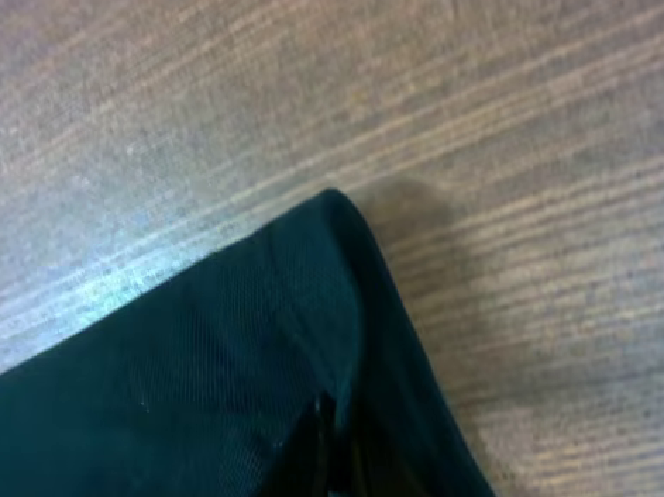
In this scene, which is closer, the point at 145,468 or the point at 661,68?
the point at 661,68

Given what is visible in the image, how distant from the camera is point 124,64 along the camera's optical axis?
137 mm

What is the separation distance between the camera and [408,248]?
4.09 inches

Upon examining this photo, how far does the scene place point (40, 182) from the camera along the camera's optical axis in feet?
0.485

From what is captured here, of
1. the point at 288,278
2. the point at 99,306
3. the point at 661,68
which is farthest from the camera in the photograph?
the point at 99,306

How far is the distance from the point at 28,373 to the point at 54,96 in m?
0.089

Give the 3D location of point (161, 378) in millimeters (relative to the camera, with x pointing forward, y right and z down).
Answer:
(129, -47, 36)

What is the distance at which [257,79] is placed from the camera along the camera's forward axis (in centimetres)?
12.0

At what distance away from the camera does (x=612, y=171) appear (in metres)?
0.089

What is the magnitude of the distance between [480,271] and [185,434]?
0.091m

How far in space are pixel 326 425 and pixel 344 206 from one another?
51 mm

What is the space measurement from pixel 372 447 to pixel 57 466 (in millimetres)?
126

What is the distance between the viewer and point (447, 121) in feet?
0.334

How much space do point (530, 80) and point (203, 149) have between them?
0.083m

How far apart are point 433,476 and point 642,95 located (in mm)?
90

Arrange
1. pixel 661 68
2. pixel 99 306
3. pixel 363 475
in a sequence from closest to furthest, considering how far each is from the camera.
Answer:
pixel 363 475
pixel 661 68
pixel 99 306

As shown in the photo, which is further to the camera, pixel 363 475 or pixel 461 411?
pixel 461 411

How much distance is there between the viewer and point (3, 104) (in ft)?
0.512

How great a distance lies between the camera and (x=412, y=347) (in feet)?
0.334

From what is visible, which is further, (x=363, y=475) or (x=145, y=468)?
(x=145, y=468)

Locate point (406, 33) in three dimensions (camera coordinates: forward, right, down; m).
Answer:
(0.106, 0.018, -0.050)

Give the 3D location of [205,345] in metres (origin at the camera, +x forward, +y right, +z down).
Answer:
(0.123, -0.034, 0.026)

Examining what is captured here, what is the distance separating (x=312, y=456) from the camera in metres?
0.066
